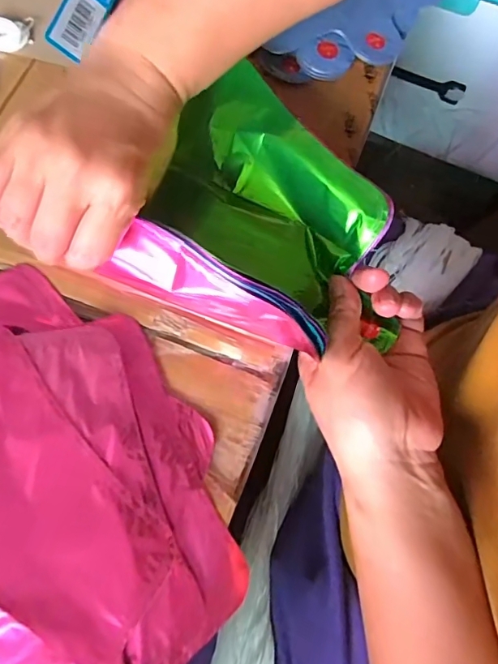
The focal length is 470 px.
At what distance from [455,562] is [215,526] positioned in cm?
12.0

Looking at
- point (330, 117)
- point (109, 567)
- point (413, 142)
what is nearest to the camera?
point (109, 567)

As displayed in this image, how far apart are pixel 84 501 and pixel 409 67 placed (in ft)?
1.886

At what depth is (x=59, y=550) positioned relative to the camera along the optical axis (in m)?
0.255

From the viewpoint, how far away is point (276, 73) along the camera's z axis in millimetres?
321

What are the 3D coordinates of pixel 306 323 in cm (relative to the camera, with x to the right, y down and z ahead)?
(2.9, -0.6, 24.6)

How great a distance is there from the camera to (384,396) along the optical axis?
257 millimetres

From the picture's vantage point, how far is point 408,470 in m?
0.260

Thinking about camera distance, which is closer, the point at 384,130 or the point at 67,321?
the point at 67,321

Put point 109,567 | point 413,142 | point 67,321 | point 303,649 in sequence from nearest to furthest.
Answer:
point 109,567
point 67,321
point 303,649
point 413,142

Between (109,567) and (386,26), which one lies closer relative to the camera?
(109,567)

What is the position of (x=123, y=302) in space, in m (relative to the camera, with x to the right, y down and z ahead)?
(-0.077, -0.020, 0.290)

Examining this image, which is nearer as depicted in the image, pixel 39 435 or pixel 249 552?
pixel 39 435

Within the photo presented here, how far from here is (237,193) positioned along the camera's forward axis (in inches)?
12.00

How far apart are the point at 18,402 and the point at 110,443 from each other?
56 mm

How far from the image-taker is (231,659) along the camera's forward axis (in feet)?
1.418

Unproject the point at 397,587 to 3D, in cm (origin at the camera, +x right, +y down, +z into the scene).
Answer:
(7.1, 11.9, 25.4)

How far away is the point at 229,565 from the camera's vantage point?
27.0 centimetres

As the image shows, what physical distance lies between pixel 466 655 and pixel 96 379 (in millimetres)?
216

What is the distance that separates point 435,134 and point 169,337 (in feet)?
1.689

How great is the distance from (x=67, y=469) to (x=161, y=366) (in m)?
0.072

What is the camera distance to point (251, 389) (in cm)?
29.0

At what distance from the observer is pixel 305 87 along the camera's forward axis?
1.055 ft
